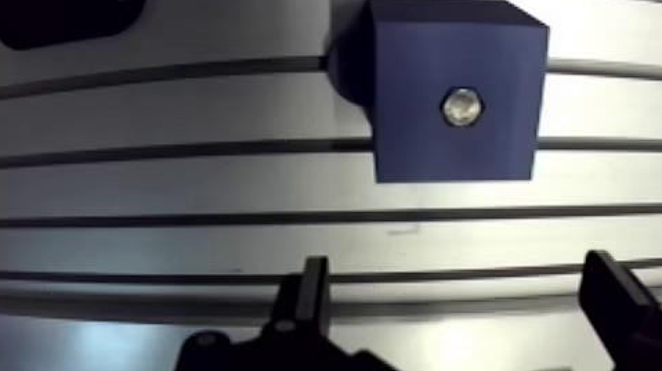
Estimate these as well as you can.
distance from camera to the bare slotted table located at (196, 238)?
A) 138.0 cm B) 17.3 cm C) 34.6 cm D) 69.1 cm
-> C) 34.6 cm
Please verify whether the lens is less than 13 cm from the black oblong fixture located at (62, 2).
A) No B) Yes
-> A) No
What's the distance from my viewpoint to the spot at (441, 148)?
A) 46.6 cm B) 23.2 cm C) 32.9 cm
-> B) 23.2 cm
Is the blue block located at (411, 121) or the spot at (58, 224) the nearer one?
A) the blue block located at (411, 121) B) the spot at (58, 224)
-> A) the blue block located at (411, 121)
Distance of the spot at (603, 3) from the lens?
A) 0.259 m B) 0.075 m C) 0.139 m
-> A) 0.259 m
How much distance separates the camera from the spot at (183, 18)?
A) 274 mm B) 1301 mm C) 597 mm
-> A) 274 mm
